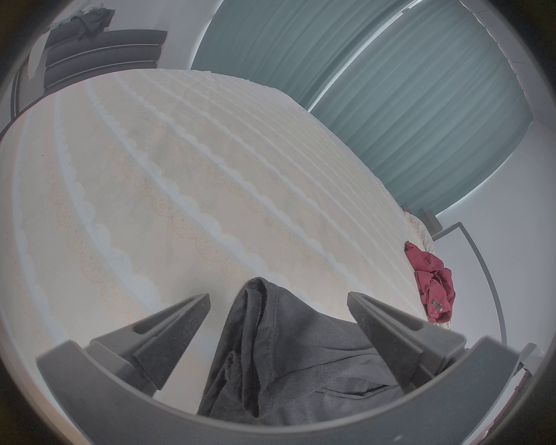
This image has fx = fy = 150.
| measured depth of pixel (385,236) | 41.2 cm |
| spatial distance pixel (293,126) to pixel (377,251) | 46.8 cm |
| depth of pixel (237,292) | 11.8 cm |
